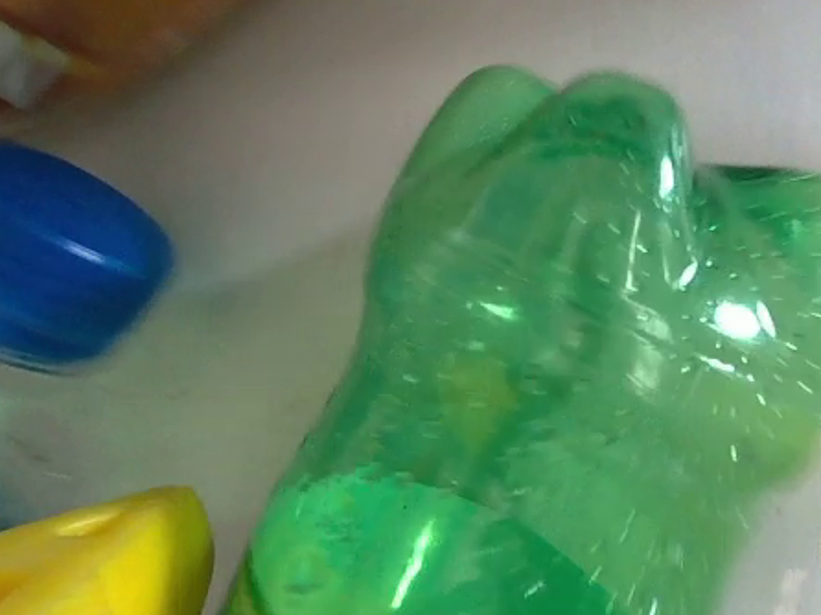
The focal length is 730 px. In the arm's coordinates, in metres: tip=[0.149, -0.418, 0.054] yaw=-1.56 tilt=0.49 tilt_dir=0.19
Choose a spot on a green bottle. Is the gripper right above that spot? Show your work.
Green bottle: pixel (479, 577)
Going straight down, the gripper lands at: (515, 524)
Offset right in the picture ≈ -0.002 m
Offset up in the picture ≈ 0.001 m
Picture right, in the arm's axes = (cos(yaw), sin(yaw)) = (cos(-1.56), sin(-1.56)) = (0.011, -1.000)
Picture up, in the arm's axes = (-sin(yaw), cos(yaw)) = (1.000, 0.011)
Move = offset right × picture right + offset up × picture up = -0.002 × (0.011, -1.000) + 0.001 × (1.000, 0.011) = (0.001, 0.002) m
Goal = tip + move = (0.149, -0.418) + (0.001, 0.002) = (0.150, -0.416) m
Distance to move = √(0.001² + 0.002²) = 0.002 m
Lined up (within 0.02 m)? 0.002 < 0.02, so yes
